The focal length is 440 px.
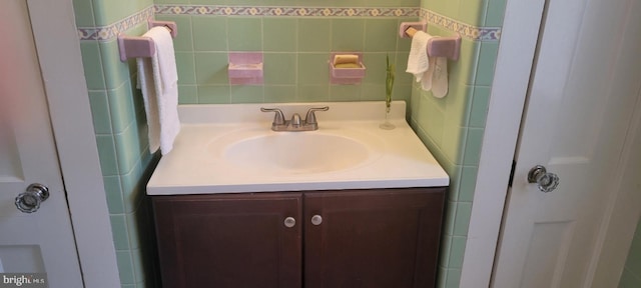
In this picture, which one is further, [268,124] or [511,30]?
[268,124]

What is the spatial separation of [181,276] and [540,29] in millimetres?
1235

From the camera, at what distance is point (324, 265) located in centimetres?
138

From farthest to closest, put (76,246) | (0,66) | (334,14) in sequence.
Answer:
(334,14) > (76,246) > (0,66)

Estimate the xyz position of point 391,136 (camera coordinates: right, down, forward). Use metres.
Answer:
(0.26, -0.03, 1.62)

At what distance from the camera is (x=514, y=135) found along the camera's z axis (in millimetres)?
1273

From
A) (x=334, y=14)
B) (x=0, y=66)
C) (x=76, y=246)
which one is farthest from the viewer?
(x=334, y=14)

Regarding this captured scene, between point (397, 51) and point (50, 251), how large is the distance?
1320 mm

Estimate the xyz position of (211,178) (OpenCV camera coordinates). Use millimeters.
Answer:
(-313, 100, 1274)

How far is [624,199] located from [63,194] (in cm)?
164

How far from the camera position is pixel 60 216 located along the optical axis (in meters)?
1.22

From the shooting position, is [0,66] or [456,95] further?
[456,95]

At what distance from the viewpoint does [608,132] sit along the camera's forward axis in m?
1.29

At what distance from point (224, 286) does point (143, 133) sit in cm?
54

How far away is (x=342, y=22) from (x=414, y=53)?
1.05 ft

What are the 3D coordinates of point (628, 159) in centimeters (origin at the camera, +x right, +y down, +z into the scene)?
(92, 5, 131)

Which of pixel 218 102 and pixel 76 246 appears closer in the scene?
pixel 76 246

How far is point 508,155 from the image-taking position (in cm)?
129

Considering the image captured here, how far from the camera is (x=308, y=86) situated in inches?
66.7

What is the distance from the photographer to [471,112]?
4.11 feet

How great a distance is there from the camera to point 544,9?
3.76ft

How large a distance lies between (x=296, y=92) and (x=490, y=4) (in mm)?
784

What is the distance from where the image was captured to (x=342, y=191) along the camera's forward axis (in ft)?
4.26
